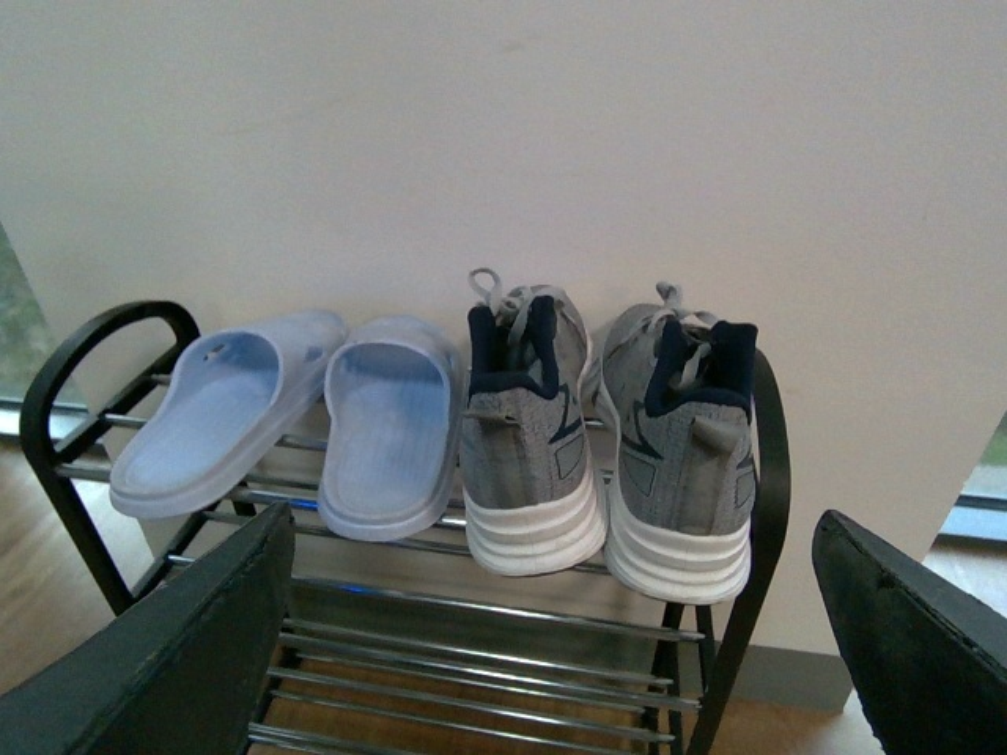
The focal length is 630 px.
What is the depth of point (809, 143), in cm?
41.5
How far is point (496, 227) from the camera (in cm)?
47.5
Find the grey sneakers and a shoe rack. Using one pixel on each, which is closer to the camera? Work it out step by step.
Grey sneakers: pixel (527, 425), depth: about 30.9 cm
Shoe rack: pixel (95, 338), depth: about 44.0 cm
Compare the depths: 30.9 < 44.0
Closer to the camera: grey sneakers
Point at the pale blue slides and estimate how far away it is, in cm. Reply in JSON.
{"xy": [386, 417], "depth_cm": 44.7}
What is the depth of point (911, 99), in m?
0.395
